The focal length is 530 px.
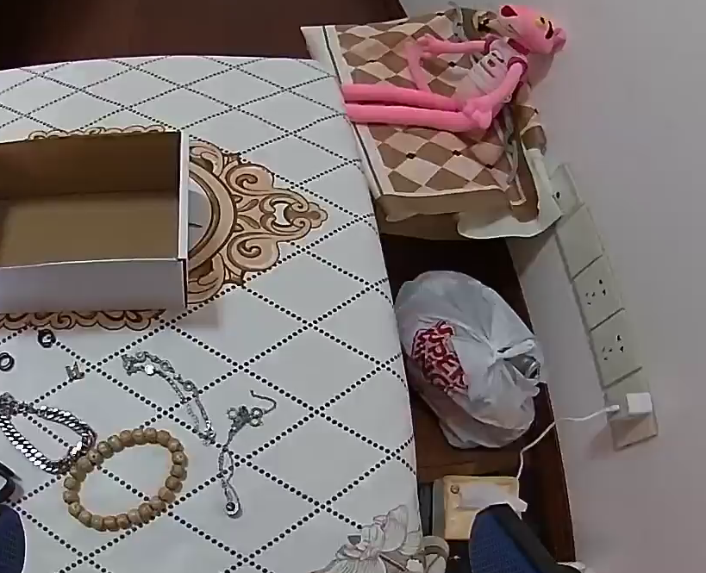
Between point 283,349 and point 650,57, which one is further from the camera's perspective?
point 650,57

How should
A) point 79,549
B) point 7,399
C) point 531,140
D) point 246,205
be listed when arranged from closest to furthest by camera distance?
point 79,549
point 7,399
point 246,205
point 531,140

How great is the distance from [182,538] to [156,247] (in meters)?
0.222

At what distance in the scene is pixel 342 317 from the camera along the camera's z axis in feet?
1.354

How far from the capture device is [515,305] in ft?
3.093

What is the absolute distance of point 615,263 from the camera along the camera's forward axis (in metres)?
0.712

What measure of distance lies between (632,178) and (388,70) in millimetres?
485

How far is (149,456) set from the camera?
0.323 m

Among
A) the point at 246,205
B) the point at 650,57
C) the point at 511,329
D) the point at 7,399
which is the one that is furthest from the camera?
the point at 511,329

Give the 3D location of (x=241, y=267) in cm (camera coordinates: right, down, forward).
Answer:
(-8.7, -1.5, 41.2)

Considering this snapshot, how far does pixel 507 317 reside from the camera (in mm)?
806

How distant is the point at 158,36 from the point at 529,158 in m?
0.969

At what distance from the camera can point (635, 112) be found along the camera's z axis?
646 millimetres

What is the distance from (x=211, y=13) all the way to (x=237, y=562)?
142.0 centimetres

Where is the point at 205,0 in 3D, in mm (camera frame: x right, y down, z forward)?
(-380, -847, 1347)

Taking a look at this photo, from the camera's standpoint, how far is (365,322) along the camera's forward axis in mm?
416

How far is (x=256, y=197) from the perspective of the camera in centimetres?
45.0

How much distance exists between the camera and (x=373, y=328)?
0.414 metres

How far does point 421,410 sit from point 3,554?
0.808 meters

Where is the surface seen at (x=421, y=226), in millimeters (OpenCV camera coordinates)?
(113, -98, 855)

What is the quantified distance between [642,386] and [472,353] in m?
0.254

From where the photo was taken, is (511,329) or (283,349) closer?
(283,349)

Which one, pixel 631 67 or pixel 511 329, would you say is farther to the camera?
pixel 511 329
